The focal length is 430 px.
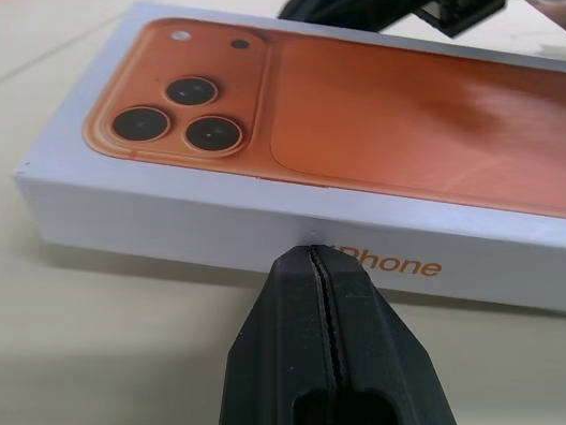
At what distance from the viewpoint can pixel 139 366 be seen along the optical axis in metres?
0.102

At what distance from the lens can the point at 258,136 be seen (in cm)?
10.8

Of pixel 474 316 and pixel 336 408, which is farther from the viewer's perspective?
pixel 474 316

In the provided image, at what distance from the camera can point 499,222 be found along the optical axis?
0.095 m

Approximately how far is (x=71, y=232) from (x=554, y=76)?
15.9 cm

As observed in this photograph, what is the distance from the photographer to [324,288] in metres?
0.075

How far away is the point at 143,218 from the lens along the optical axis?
0.097m

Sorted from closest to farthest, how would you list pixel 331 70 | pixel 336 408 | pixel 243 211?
pixel 336 408 < pixel 243 211 < pixel 331 70

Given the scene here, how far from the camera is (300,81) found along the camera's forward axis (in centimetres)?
12.9

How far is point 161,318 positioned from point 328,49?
10.1cm

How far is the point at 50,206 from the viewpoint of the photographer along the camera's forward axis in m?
0.097

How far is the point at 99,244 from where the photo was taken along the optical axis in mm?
107

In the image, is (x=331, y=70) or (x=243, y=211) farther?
(x=331, y=70)

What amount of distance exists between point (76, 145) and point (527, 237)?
105 mm

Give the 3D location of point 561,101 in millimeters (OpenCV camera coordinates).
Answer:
(88, -35, 135)

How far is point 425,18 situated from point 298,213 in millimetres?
139

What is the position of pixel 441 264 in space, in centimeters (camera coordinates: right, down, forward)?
(3.7, 1.2, 9.9)

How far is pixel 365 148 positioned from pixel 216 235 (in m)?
0.043

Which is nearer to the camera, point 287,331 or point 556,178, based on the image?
point 287,331

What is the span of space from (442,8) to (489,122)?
77 mm

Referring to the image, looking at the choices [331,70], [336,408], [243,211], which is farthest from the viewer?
[331,70]

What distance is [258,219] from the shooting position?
94mm

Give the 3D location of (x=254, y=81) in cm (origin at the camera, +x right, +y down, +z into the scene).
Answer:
(-0.8, -3.9, 12.7)
